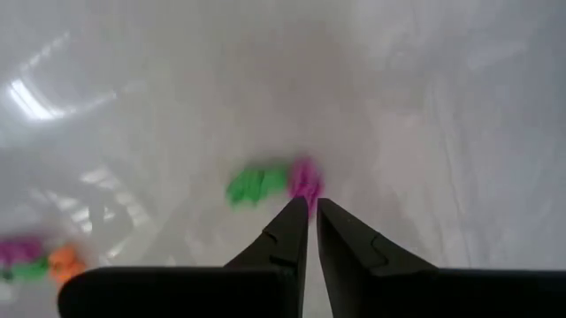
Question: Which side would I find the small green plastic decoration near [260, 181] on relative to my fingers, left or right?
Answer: left

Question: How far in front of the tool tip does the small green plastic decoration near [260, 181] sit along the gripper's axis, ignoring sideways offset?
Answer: 4.1 centimeters

